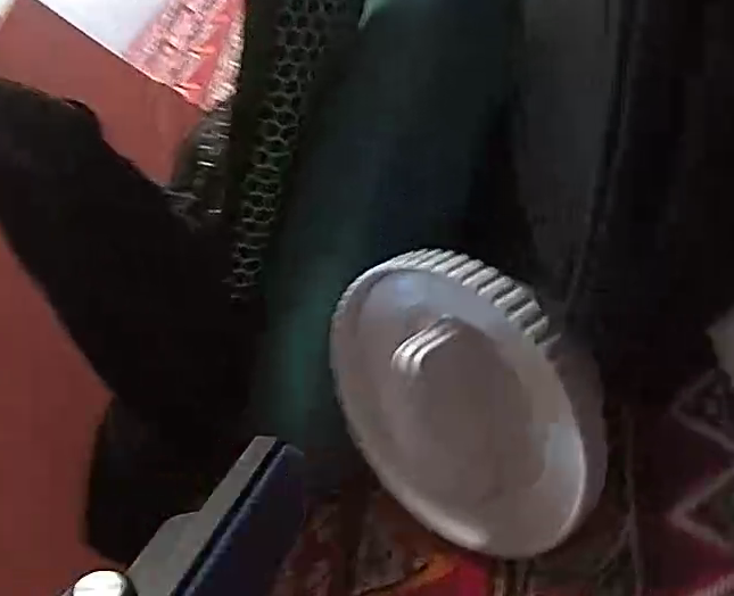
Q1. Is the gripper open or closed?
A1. It can't be told, because only one part that looks like a gripper finger is in view.

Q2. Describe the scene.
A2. A pale grey disc with a ridged rim, like a lid or cap, is seen at an angle in front of dark material with a greenish area and a mesh strip. Red patterned fabric shows at the bottom and top left, and a plain orange-red surface is on the left. A blue and grey bar, likely part of the gripper, reaches in from the lower left.

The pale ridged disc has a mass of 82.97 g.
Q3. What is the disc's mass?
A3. 82.97 g

Q4. Which one is farther, camera-wise: the silver threaded disc near (469, 405) or the point at (343, 121)?
A4. The point at (343, 121) is the more distant one.

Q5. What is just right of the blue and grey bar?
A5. A pale disc with a ridged rim

